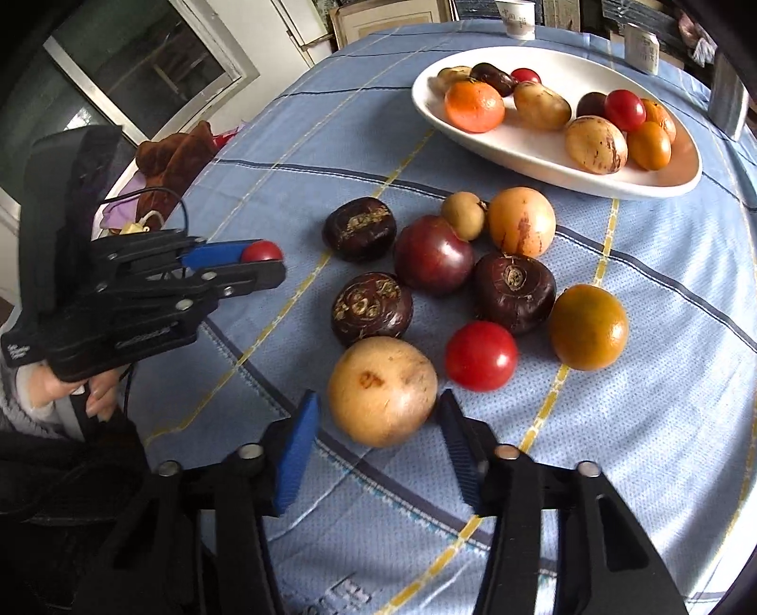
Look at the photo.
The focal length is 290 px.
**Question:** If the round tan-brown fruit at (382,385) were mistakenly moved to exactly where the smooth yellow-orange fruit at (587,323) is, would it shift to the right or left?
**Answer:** Right.

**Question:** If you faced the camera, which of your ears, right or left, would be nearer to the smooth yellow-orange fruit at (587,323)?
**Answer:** Left.

